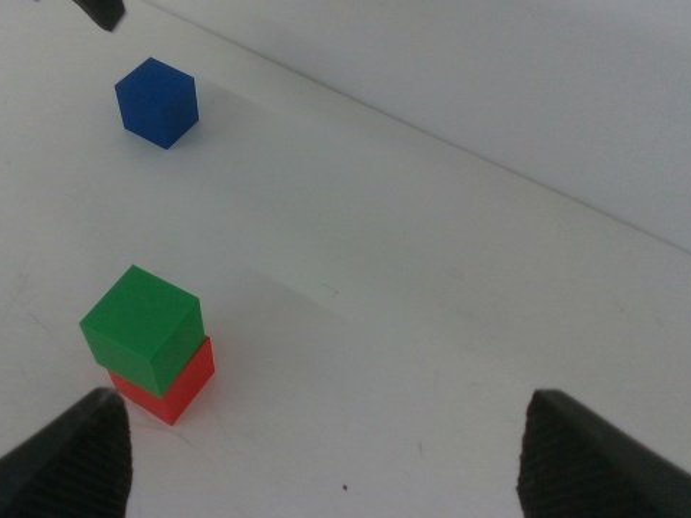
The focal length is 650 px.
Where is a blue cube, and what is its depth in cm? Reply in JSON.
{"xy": [157, 102], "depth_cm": 56.8}
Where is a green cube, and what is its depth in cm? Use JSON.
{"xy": [140, 330], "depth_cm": 38.4}
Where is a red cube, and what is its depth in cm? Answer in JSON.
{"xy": [182, 396], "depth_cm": 44.3}
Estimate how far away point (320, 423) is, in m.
0.457
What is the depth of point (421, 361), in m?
0.491
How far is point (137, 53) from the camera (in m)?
0.692
